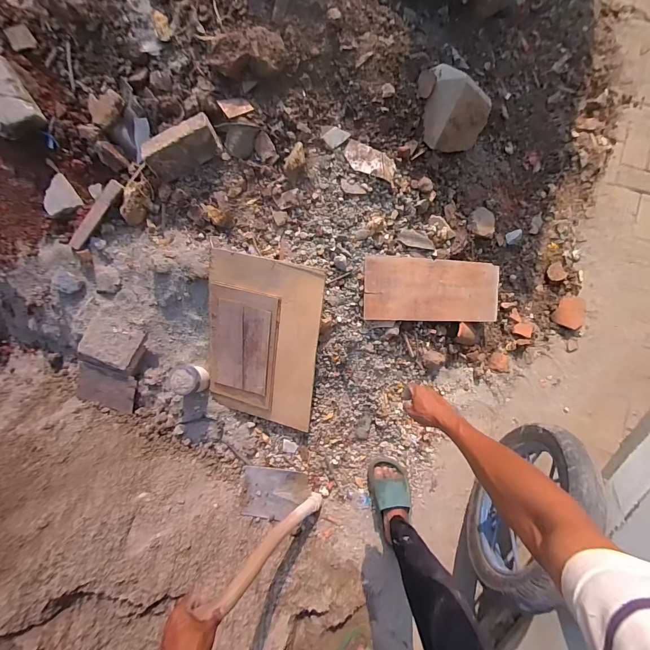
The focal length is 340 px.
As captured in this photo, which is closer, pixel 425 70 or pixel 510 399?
pixel 425 70

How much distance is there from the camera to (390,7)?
39.03 inches

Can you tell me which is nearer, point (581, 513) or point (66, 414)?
point (581, 513)

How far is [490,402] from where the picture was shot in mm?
1202

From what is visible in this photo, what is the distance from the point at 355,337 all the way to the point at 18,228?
1.073 m

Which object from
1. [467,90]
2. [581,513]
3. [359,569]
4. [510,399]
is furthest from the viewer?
[510,399]

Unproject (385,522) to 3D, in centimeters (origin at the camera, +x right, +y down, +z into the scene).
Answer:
(19.2, 62.7, 106.4)

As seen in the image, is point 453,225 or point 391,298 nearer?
point 391,298

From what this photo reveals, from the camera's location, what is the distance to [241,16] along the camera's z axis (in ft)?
3.072

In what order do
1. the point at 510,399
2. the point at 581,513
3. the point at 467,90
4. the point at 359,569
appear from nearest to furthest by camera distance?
the point at 581,513, the point at 467,90, the point at 359,569, the point at 510,399

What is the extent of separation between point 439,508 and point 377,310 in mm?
708

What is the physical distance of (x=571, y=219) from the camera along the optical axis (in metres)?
1.327

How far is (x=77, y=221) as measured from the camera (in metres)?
1.072

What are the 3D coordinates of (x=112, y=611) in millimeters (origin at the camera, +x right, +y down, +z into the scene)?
(-563, 759, 888)

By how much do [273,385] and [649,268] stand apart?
1491 mm

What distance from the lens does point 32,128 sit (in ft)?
3.204

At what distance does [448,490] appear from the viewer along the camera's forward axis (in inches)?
44.89

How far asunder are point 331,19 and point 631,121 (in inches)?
53.17

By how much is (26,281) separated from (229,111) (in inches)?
32.87

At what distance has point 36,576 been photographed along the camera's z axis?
2.805ft

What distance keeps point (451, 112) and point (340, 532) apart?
1381 mm

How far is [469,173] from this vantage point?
1182 millimetres

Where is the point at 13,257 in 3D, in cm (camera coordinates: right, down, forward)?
(-97.7, -21.3, 105.4)
